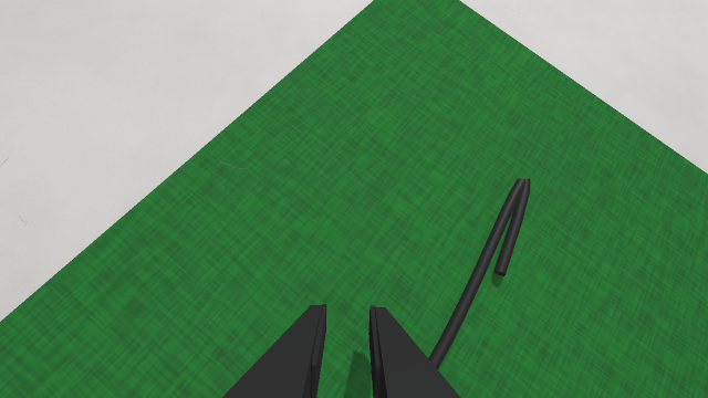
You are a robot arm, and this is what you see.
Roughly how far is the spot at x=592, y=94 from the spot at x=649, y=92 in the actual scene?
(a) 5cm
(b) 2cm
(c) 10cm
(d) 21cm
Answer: (a)
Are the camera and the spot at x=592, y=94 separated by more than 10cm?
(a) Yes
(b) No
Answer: (a)
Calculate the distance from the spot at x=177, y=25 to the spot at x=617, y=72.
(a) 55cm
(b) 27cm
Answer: (b)
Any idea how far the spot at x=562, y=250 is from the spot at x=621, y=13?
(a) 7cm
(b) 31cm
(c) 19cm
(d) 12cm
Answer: (c)
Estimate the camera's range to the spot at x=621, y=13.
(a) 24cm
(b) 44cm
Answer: (a)
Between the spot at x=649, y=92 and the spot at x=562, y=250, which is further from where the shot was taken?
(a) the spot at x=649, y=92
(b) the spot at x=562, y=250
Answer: (a)
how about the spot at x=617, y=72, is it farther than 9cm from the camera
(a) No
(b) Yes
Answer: (b)
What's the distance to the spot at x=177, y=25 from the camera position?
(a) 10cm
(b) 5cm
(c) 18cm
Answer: (c)
